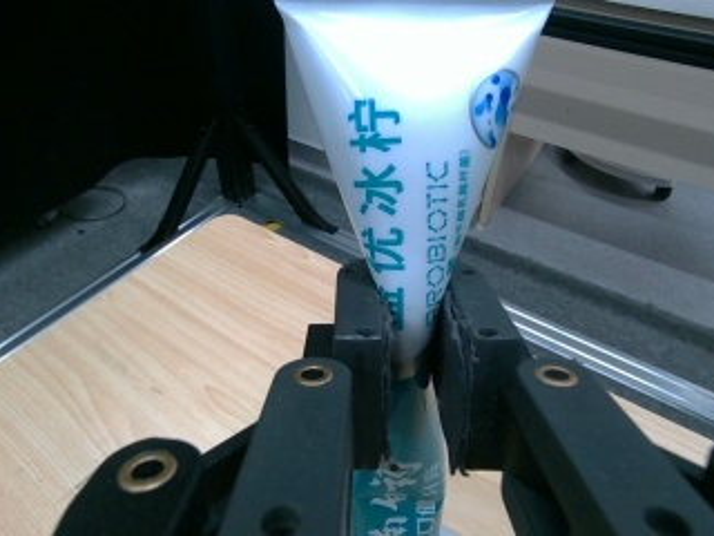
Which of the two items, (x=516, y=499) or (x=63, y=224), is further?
(x=63, y=224)

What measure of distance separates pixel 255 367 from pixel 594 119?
109.4 cm

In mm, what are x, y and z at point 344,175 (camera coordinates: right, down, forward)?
(-2, -14, 75)

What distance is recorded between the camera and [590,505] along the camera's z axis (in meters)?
0.049

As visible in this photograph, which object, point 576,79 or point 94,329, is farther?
point 576,79

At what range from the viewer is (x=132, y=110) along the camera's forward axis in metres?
1.432

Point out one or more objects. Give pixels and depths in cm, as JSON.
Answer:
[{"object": "white toothpaste tube", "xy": [409, 135], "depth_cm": 6.8}]

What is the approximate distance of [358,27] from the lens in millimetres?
65

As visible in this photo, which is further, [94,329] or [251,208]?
[251,208]

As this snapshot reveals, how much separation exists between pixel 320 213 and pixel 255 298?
108.4 centimetres

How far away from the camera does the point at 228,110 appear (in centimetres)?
132.1

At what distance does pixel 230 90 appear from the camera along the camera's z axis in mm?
1283

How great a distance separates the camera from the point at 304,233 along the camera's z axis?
4.750 ft

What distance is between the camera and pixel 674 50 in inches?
27.63

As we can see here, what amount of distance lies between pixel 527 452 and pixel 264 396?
1.120ft

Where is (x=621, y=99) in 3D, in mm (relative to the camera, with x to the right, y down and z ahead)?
(609, -388, 1103)

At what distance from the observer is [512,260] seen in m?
1.387

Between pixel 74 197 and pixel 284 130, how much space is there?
0.656 m
